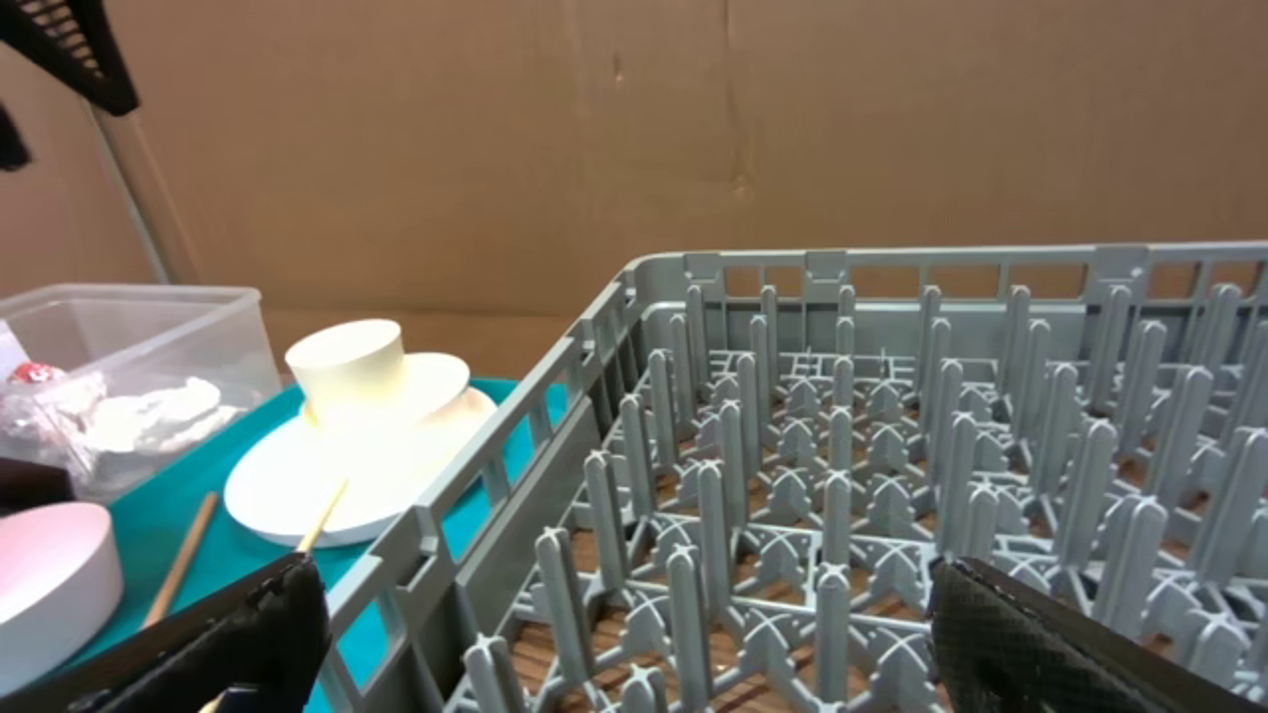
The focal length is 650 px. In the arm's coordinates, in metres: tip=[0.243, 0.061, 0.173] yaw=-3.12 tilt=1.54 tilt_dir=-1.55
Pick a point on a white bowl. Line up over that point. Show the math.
White bowl: pixel (60, 555)
Going straight down, the gripper lands: below the picture
Offset right in the picture: about -0.319 m
Offset up in the picture: about 0.185 m
Picture right, in the arm's axes = (cos(yaw), sin(yaw)) = (cos(-3.12), sin(-3.12)) = (-1.000, -0.022)
Picture up, in the arm's axes = (-sin(yaw), cos(yaw)) = (0.022, -1.000)
Move = offset right * picture right + offset up * picture up = -0.319 * (-1.000, -0.022) + 0.185 * (0.022, -1.000) = (0.323, -0.178) m
Target = tip + move = (0.243, 0.061) + (0.323, -0.178) = (0.566, -0.117) m
Distance to move = sqrt(0.323^2 + (-0.178)^2) = 0.369 m
Lined up already (within 0.02 m)? 0.369 >= 0.02, so no
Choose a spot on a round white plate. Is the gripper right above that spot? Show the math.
Round white plate: pixel (284, 478)
Going straight down, the gripper lands: below the picture
Offset right in the picture: about -0.247 m
Offset up in the picture: about 0.272 m
Picture right, in the arm's axes = (cos(yaw), sin(yaw)) = (cos(-3.12), sin(-3.12)) = (-1.000, -0.022)
Picture up, in the arm's axes = (-sin(yaw), cos(yaw)) = (0.022, -1.000)
Move = offset right * picture right + offset up * picture up = -0.247 * (-1.000, -0.022) + 0.272 * (0.022, -1.000) = (0.253, -0.267) m
Target = tip + move = (0.243, 0.061) + (0.253, -0.267) = (0.496, -0.206) m
Distance to move = sqrt(0.253^2 + (-0.267)^2) = 0.368 m
Lined up (within 0.02 m)? 0.368 >= 0.02, so no
